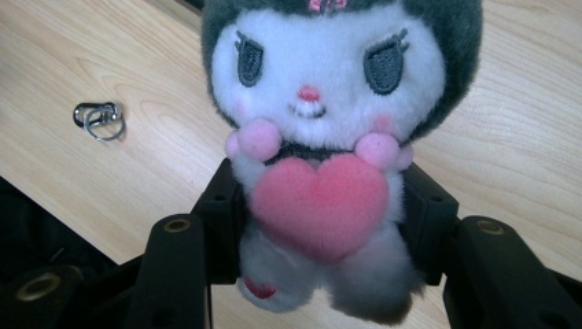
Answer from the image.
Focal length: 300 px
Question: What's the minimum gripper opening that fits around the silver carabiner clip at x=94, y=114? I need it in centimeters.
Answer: 4.4 centimeters

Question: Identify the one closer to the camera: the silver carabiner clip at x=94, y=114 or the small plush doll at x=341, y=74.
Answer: the small plush doll

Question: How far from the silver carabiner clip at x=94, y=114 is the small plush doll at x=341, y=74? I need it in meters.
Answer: 0.273 meters

